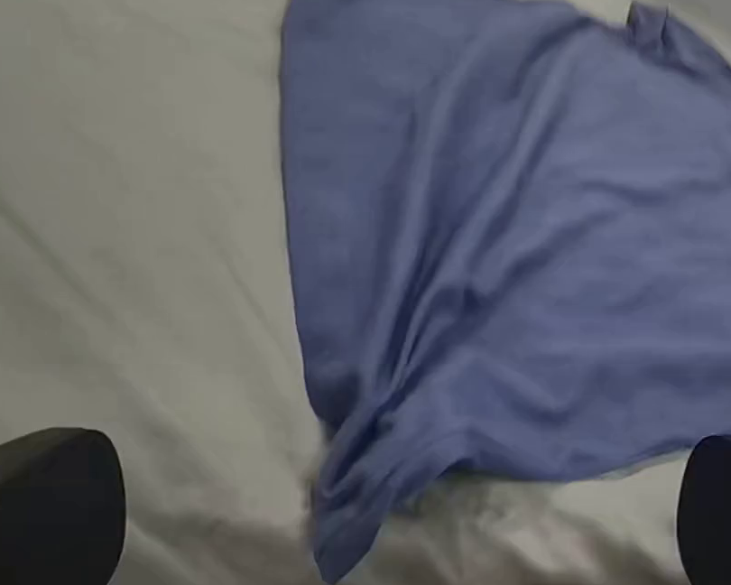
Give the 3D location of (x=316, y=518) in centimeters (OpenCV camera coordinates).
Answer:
(-1.7, 7.4, 15.9)

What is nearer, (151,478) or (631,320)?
(151,478)

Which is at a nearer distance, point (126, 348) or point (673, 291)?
point (126, 348)

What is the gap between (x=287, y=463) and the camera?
16.7cm

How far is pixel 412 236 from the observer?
0.225 meters

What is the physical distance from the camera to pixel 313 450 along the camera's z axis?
0.172 metres

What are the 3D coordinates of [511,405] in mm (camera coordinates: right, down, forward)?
(57, 47, 200)

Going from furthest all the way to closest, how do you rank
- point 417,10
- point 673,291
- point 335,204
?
point 417,10 > point 673,291 > point 335,204

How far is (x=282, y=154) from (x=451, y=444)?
0.153 m

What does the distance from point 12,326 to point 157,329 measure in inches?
2.17

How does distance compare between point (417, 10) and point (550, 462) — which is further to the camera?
point (417, 10)

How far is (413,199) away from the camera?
24.2 cm

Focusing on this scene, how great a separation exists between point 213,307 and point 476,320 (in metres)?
0.108

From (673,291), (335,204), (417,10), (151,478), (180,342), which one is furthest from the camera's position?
(417,10)

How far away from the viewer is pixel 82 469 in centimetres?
7.7

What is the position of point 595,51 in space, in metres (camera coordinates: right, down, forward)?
(0.232, -0.237, 0.440)

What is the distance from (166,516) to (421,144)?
21.7 cm

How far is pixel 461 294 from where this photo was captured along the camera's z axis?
0.219m

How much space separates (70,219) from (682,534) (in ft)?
0.727

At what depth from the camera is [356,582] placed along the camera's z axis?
154mm

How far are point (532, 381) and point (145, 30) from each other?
0.287m

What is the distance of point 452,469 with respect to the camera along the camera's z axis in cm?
18.1

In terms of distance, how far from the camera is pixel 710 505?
75 mm
